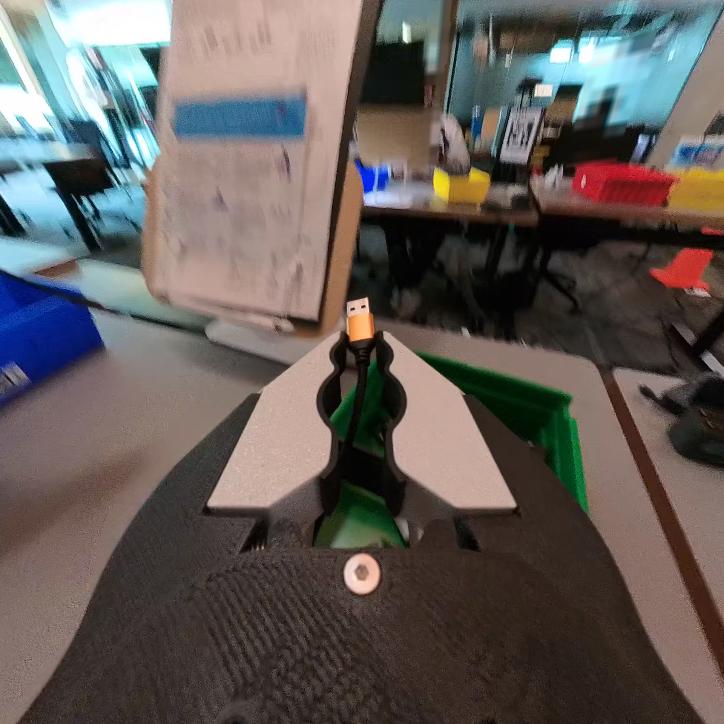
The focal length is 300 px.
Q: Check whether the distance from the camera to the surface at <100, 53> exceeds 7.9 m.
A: No
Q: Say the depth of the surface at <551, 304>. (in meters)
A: That's 2.16 m.
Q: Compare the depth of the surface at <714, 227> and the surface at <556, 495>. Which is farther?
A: the surface at <714, 227>
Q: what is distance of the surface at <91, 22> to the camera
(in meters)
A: I'd estimate 4.39 m.
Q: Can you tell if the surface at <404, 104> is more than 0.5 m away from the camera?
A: Yes
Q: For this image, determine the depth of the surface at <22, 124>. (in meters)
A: Estimated at 4.03 m.
